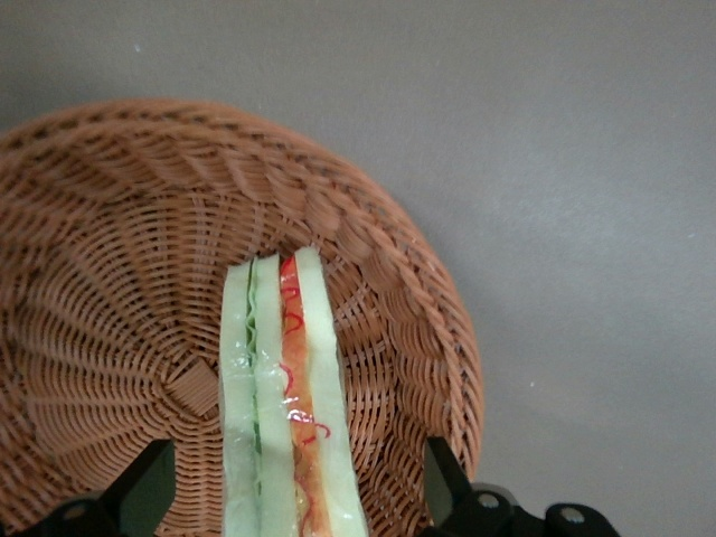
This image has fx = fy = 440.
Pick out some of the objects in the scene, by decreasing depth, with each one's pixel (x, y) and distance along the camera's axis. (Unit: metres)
- brown wicker basket: [122, 224]; 0.226 m
- wrapped sandwich: [289, 470]; 0.158 m

